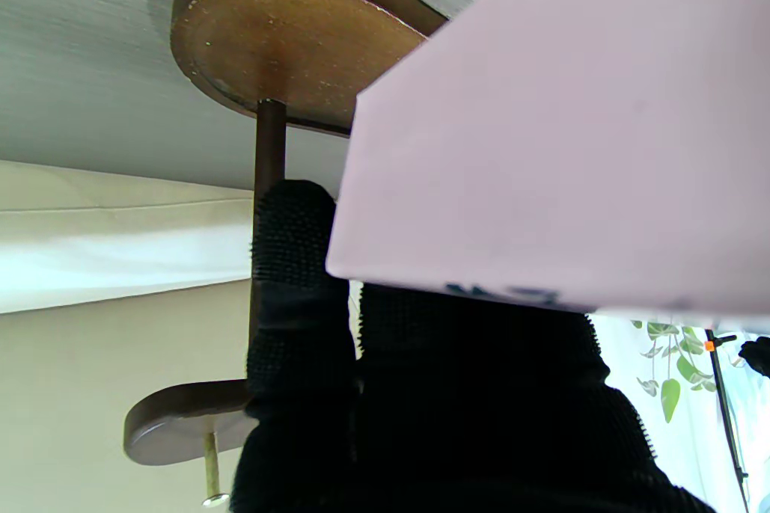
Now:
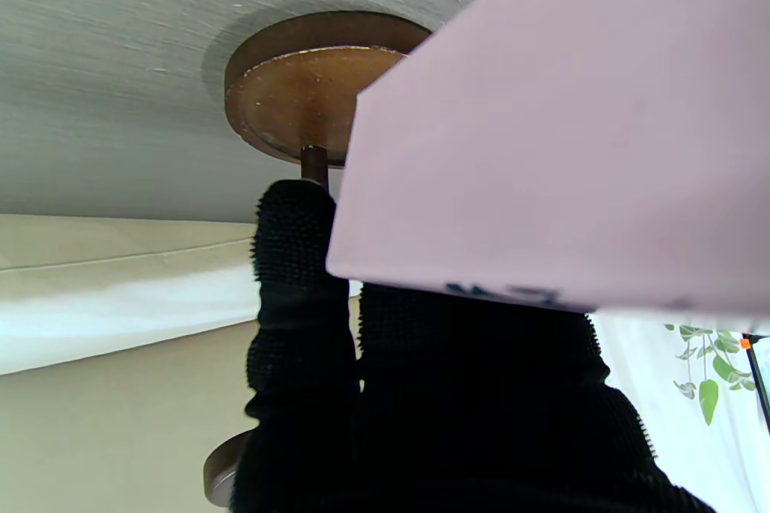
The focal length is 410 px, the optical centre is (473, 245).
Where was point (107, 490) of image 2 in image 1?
[37, 451]
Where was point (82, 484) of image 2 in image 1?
[10, 443]
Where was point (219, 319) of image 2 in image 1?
[170, 282]
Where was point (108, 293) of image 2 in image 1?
[51, 246]
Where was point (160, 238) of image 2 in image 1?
[112, 194]
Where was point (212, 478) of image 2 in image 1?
[132, 432]
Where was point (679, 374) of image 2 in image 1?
[643, 371]
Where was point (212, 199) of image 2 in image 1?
[168, 154]
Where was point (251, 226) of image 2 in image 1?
[213, 189]
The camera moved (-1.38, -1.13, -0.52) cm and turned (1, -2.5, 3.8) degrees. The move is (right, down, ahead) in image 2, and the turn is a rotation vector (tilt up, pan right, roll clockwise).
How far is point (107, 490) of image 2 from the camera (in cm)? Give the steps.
In image 1: (37, 451)
Lens distortion: too large to triangulate
Depth by eye ≈ 30.0 cm
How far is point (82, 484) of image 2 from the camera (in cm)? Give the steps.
In image 1: (10, 443)
Lens distortion: too large to triangulate
Depth by eye ≈ 29.6 cm
